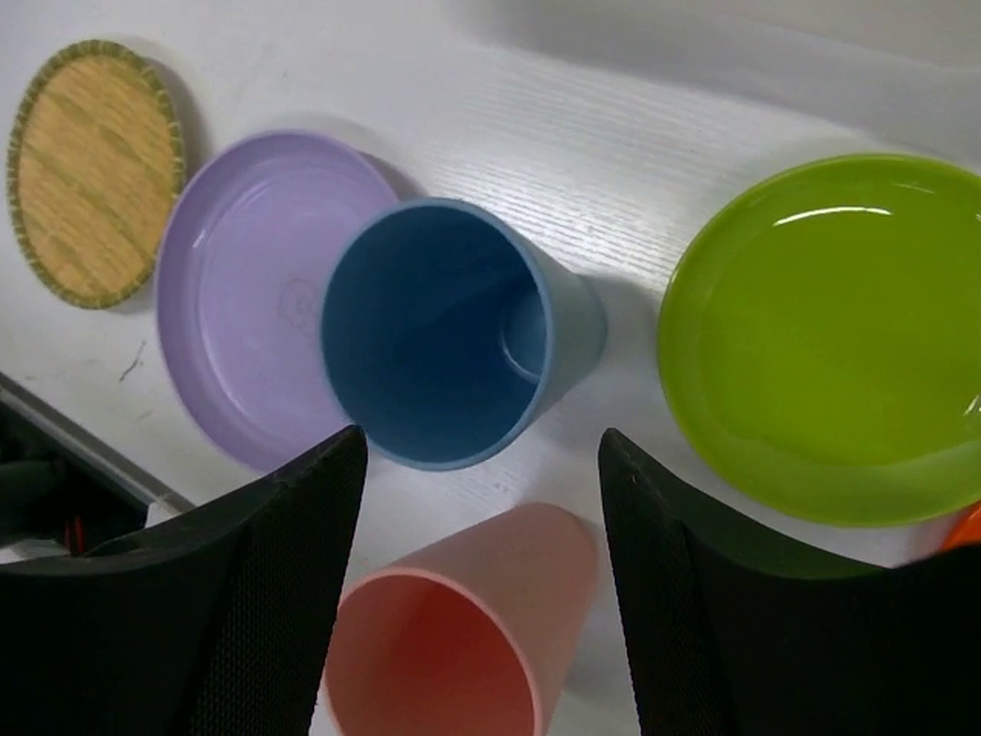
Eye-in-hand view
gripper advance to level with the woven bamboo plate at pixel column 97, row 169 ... 29.3 cm
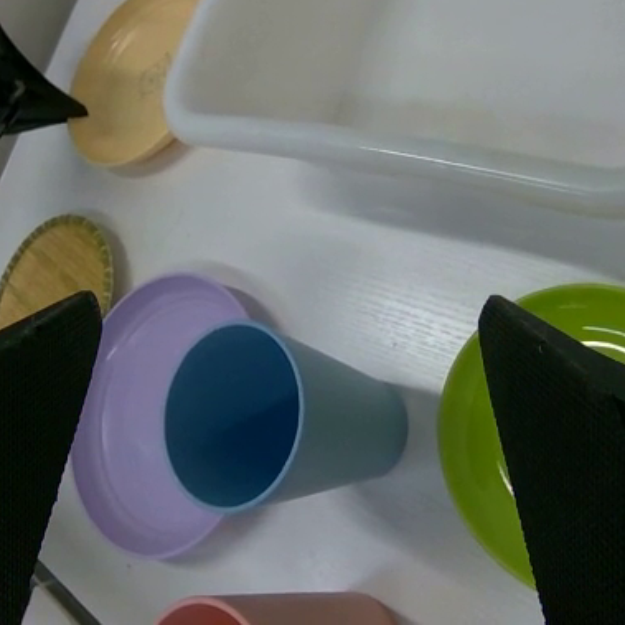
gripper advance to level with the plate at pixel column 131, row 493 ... 7.5 cm
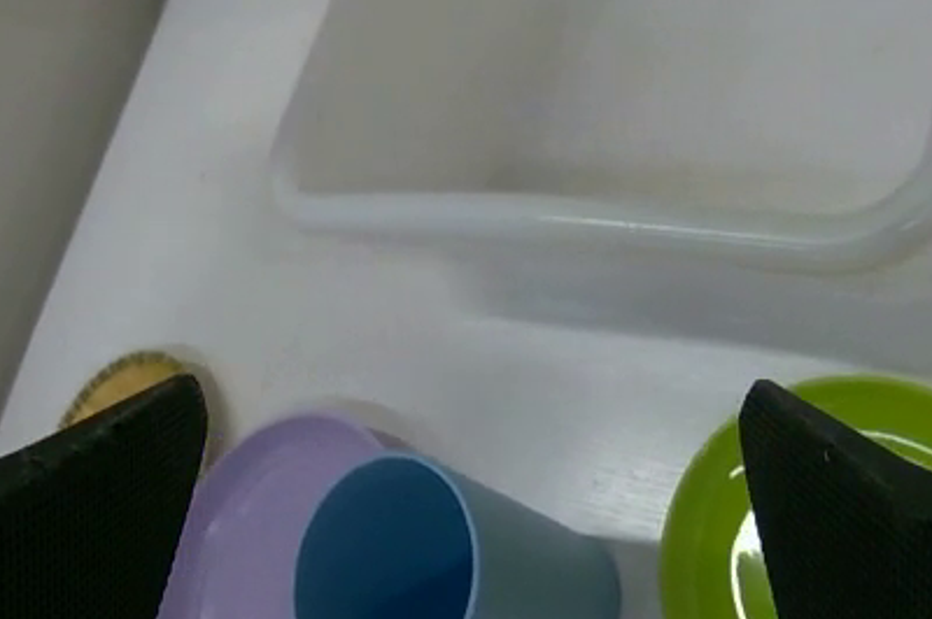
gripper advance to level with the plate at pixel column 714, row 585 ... 6.4 cm
